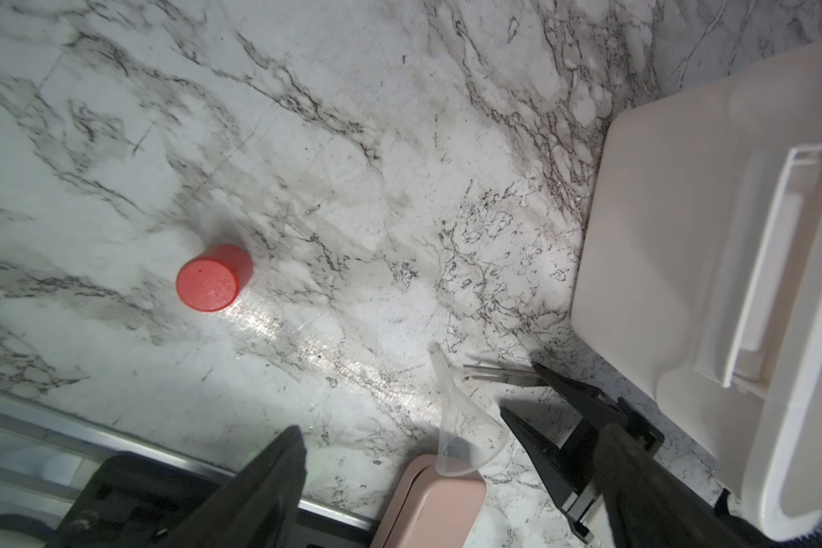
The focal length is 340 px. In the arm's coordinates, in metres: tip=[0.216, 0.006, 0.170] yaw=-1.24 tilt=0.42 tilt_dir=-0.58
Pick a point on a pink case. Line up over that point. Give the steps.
Pink case: pixel (433, 509)
Spot straight below the gripper: (369, 280)
Gap right in the image ≈ 0.035 m
Gap up in the image ≈ -0.164 m
Image right, in the arm's axes = (cos(yaw), sin(yaw)) = (cos(-1.24), sin(-1.24)) = (0.325, -0.946)
Image up, in the arm's axes = (-sin(yaw), cos(yaw)) = (0.946, 0.325)
Move = gap right × image right + gap up × image up = 0.035 × (0.325, -0.946) + (-0.164) × (0.946, 0.325) = (-0.144, -0.086) m
New position = tip + move = (0.216, 0.006) + (-0.144, -0.086) = (0.072, -0.080) m
Length of the move = √((-0.144)² + (-0.086)²) = 0.168 m
Already lined up (within 0.02 m)? 0.168 ≥ 0.02, so no
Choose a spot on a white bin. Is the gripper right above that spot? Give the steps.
White bin: pixel (745, 299)
Spot straight below the gripper: (369, 280)
Gap right in the image ≈ 0.132 m
Gap up in the image ≈ 0.023 m, after correcting for the viewing angle (in raw pixels, the point is below the landing spot)
Image right, in the arm's axes = (cos(yaw), sin(yaw)) = (cos(-1.24), sin(-1.24)) = (0.325, -0.946)
Image up, in the arm's axes = (-sin(yaw), cos(yaw)) = (0.946, 0.325)
Move = gap right × image right + gap up × image up = 0.132 × (0.325, -0.946) + 0.023 × (0.946, 0.325) = (0.065, -0.117) m
New position = tip + move = (0.216, 0.006) + (0.065, -0.117) = (0.281, -0.111) m
Length of the move = √(0.065² + (-0.117)²) = 0.134 m
Lined up (within 0.02 m)? 0.134 ≥ 0.02, so no
